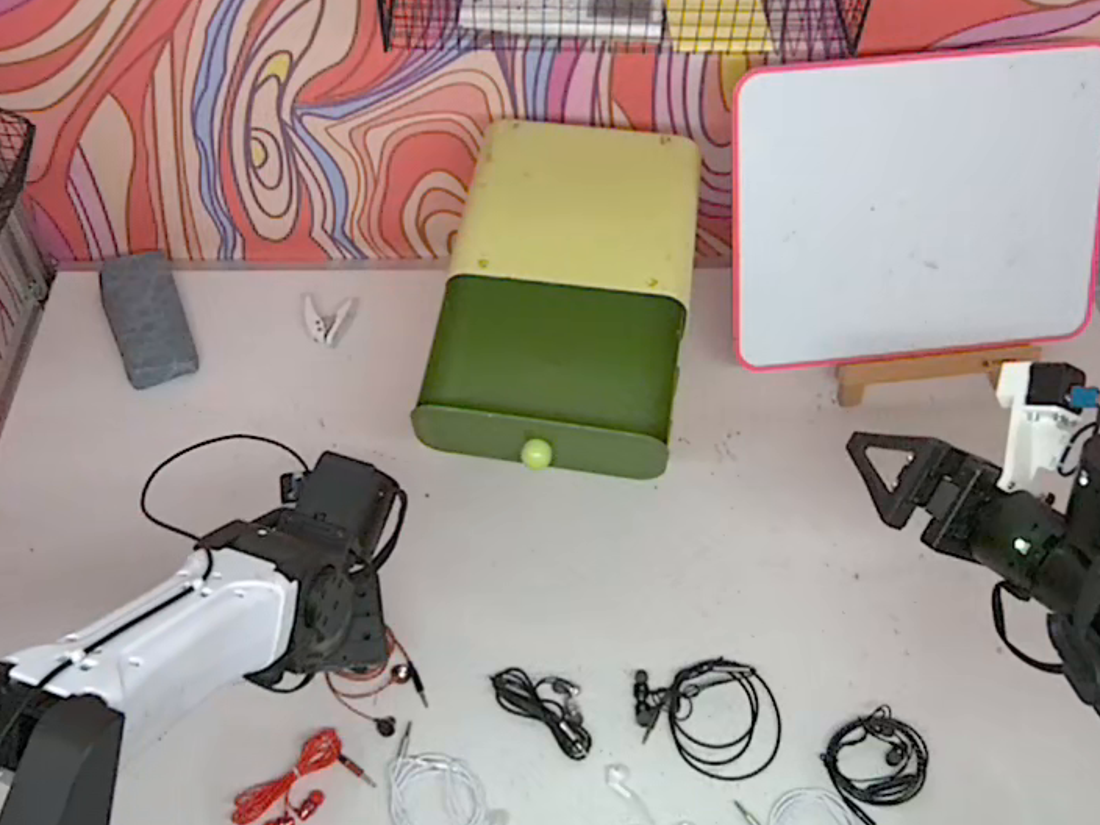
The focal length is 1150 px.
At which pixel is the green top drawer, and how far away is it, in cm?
(558, 374), 94.0 cm
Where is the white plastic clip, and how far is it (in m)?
(317, 330), 1.142 m
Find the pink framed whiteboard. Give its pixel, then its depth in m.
(908, 205), 1.027 m
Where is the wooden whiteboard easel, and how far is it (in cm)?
(850, 380), 107.6 cm
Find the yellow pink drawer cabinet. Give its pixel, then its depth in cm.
(557, 202), 97.3 cm
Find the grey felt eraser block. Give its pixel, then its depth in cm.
(141, 294), 116.6 cm
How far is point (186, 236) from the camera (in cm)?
123.6
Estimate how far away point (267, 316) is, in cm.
118.5
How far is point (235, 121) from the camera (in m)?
1.126
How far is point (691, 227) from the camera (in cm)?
96.4
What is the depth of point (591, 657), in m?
0.939
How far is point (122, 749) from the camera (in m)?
0.476
